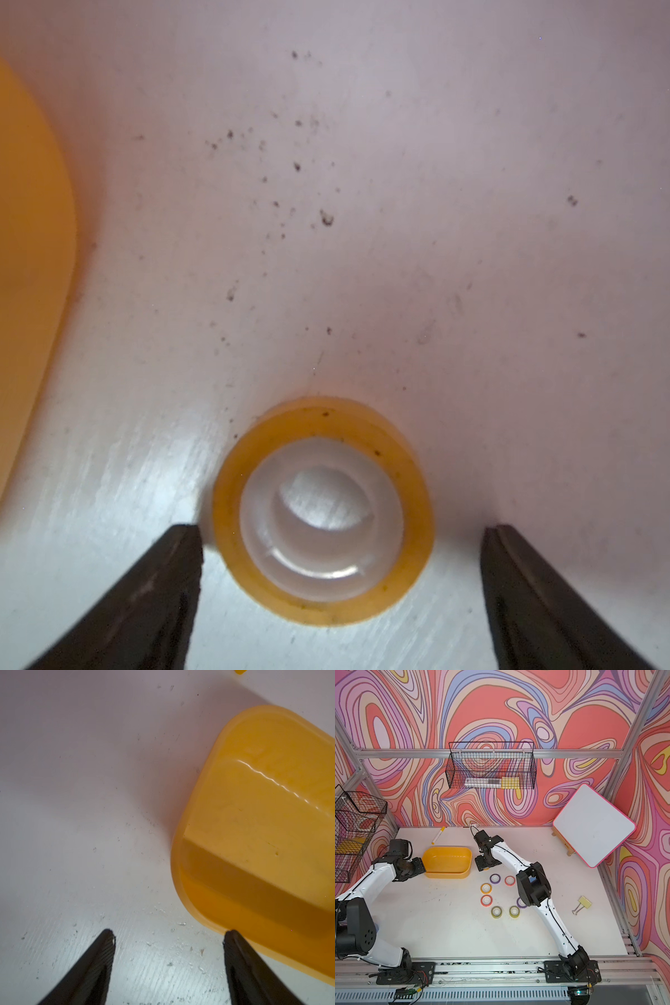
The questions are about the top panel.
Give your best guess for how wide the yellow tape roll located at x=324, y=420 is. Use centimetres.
5.4 centimetres

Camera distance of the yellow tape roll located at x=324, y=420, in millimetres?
87 millimetres

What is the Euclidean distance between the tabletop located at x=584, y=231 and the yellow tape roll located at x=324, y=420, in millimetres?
70 millimetres

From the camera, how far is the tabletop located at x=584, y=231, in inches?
3.3 inches

